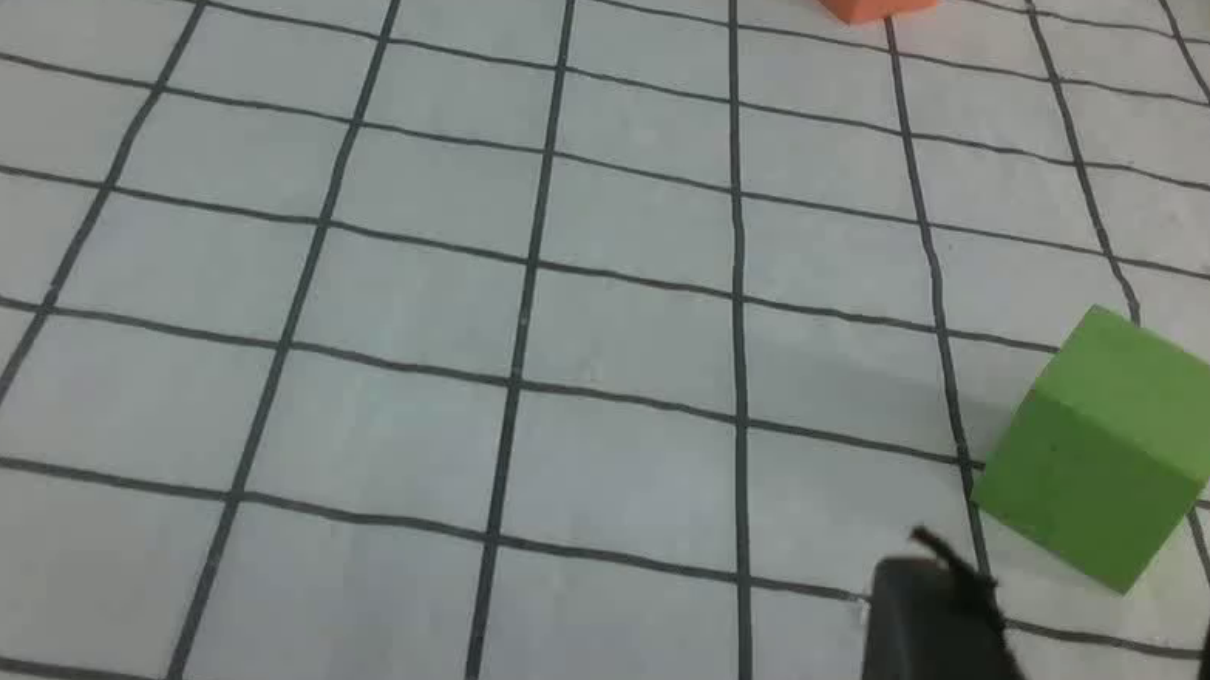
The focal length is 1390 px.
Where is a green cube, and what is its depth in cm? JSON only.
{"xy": [1128, 419], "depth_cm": 26.6}
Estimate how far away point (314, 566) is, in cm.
25.1
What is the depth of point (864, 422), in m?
0.304
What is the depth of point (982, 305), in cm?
34.2
